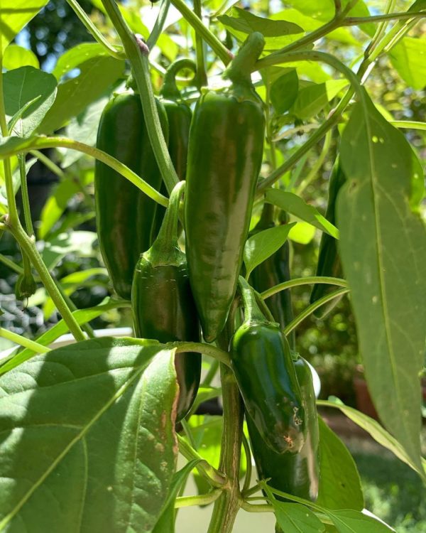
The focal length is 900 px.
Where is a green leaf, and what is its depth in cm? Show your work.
Pixel: (337, 473)
Edge pixels: (319, 416), (346, 508)
Size in pixels = sqrt((346 - 319)**2 + (508 - 416)**2) = 96 px
True size ~ 4.3 cm
Depth = focal length * true size / size in pixels = 900 * 4.3 / 96 = 40.3 cm
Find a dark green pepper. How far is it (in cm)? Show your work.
Pixel: (223, 185)
Edge pixels: (206, 339), (250, 34)
Size in pixels = sqrt((250 - 206)**2 + (339 - 34)**2) = 308 px
True size ~ 10.2 cm
Depth = focal length * true size / size in pixels = 900 * 10.2 / 308 = 29.8 cm
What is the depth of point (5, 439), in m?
0.27
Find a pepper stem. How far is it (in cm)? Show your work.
Pixel: (167, 232)
Edge pixels: (160, 264), (180, 181)
Size in pixels = sqrt((180 - 160)**2 + (264 - 181)**2) = 85 px
True size ~ 3.0 cm
Depth = focal length * true size / size in pixels = 900 * 3.0 / 85 = 31.8 cm
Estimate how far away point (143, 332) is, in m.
0.33
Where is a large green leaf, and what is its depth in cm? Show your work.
Pixel: (385, 266)
Edge pixels: (365, 93), (419, 468)
Size in pixels = sqrt((419 - 365)**2 + (468 - 93)**2) = 379 px
True size ~ 10.8 cm
Depth = focal length * true size / size in pixels = 900 * 10.8 / 379 = 25.6 cm
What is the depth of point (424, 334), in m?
0.26
